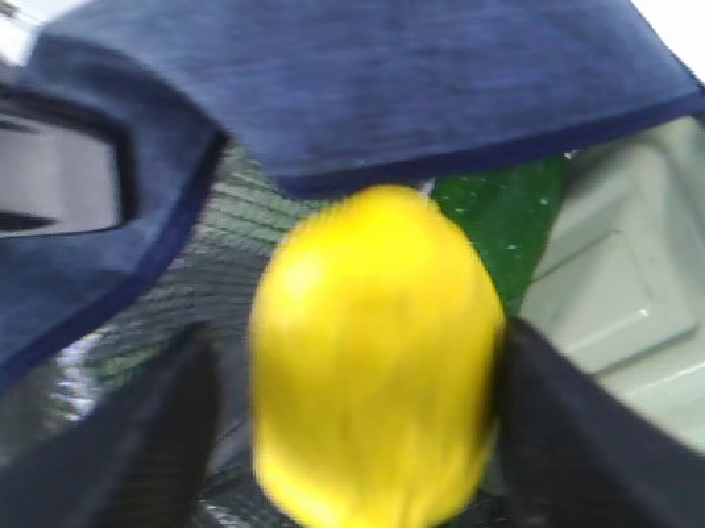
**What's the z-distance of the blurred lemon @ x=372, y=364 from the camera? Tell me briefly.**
4.1 inches or so.

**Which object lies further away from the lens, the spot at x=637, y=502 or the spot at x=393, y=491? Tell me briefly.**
The spot at x=393, y=491 is further away.

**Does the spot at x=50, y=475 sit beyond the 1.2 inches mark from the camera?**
yes

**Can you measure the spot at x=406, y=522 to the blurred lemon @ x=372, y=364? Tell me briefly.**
approx 1.1 inches

